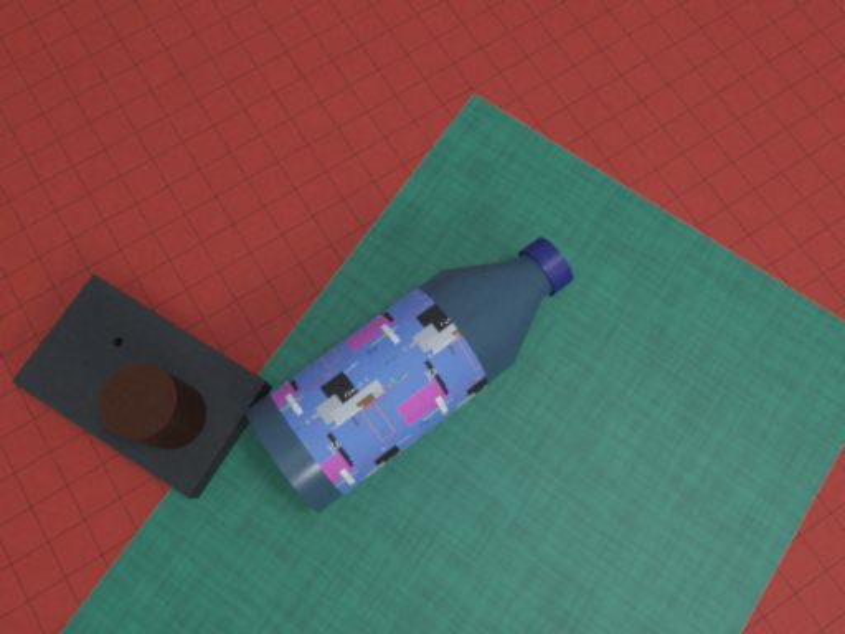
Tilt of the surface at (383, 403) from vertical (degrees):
69 deg
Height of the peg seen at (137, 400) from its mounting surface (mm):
51 millimetres
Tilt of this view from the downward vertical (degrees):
15 deg
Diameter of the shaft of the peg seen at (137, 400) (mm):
36 millimetres
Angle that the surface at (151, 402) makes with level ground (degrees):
0 deg
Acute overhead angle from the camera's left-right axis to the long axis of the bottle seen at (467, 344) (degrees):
37 deg
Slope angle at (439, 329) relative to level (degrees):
2 deg
